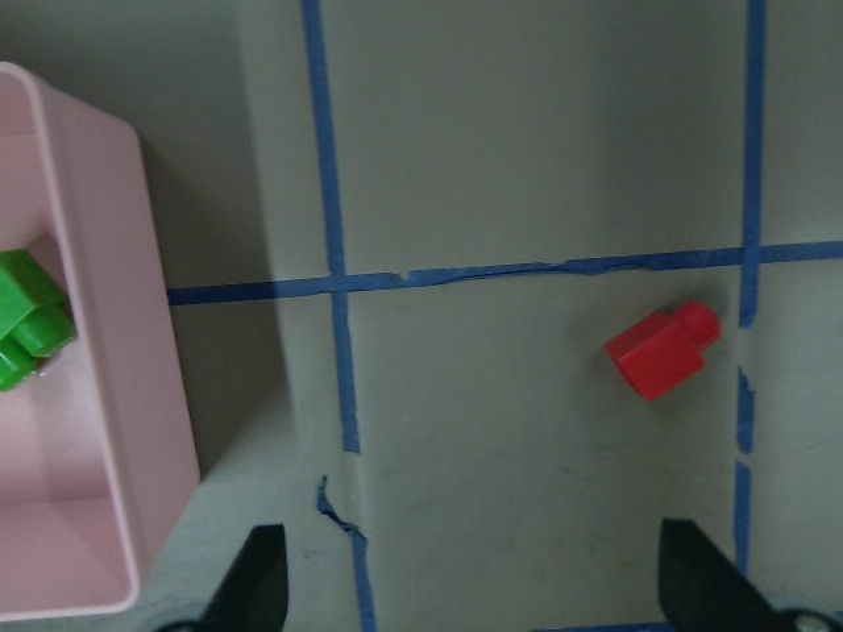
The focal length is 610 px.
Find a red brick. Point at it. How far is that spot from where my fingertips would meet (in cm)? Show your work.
Where the fingertips would meet: at (469, 536), depth ~ 16.0 cm
Red brick: at (663, 350), depth ~ 32.7 cm
Ahead = object depth - fingertip depth = 32.7 - 16.0 = 16.7 cm
Right of the fingertips ~ 11.6 cm
Down from the fingertips ~ -3.9 cm
Total distance = sqrt(ahead**2 + right**2 + down**2) = sqrt(16.7**2 + 11.6**2 + (-3.9)**2) = 20.7 cm
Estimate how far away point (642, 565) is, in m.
0.387
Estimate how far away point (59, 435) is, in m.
0.372
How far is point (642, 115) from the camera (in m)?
0.335
